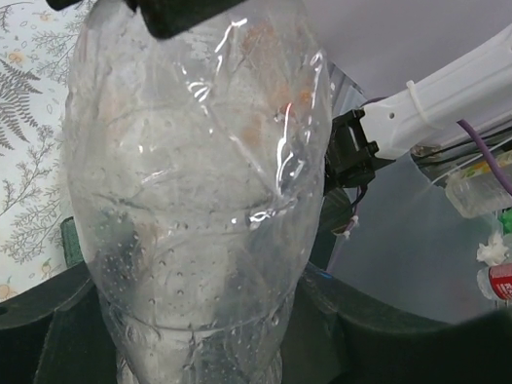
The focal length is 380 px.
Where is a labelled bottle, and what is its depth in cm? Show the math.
Position in the image: (499, 283)
Opposite edges: (499, 265), (499, 300)
Size in the image = 300 - 265 = 35 px
Physical size ~ 6.2 cm
Depth = focal length * physical size / size in the image = 380 * 6.2 / 35 = 67.3 cm
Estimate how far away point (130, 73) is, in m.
0.086
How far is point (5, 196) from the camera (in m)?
0.381
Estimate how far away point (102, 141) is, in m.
0.088
